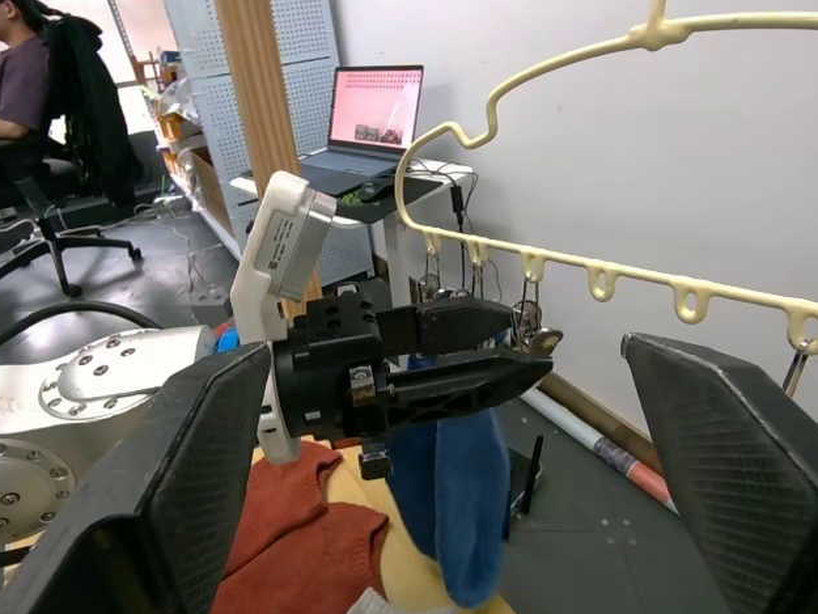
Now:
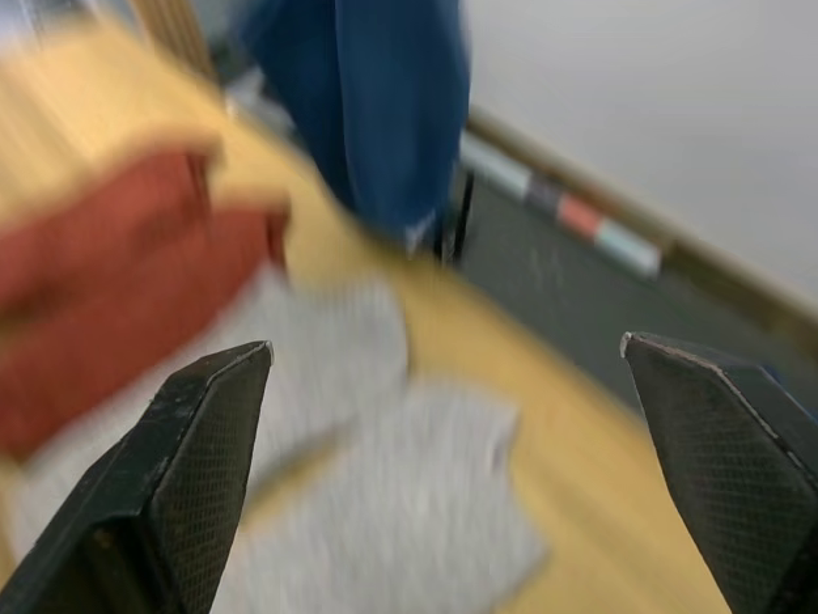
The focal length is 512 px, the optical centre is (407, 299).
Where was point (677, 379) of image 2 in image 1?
on the gripper
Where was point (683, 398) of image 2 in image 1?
on the gripper
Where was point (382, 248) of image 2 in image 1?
hidden
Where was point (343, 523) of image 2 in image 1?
out of view
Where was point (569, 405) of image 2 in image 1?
out of view
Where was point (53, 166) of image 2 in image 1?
hidden
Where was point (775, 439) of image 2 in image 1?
on the gripper
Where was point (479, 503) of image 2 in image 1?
out of view
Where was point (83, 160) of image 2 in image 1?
hidden
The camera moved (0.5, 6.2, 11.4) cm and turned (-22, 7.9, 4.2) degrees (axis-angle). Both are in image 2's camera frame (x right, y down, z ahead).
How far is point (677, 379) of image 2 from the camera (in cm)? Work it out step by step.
Match in image 1: it moves with the camera, so can't triangulate
Depth by eye ≈ 8.3 cm
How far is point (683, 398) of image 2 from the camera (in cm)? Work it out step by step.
Match in image 1: it moves with the camera, so can't triangulate
Depth by eye ≈ 8.2 cm
